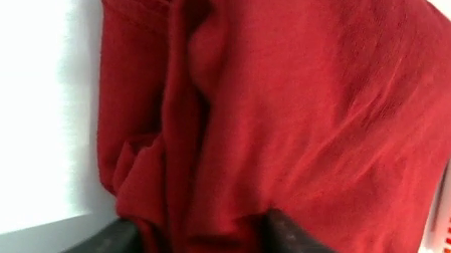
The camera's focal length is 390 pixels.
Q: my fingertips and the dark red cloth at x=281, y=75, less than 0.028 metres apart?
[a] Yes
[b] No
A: b
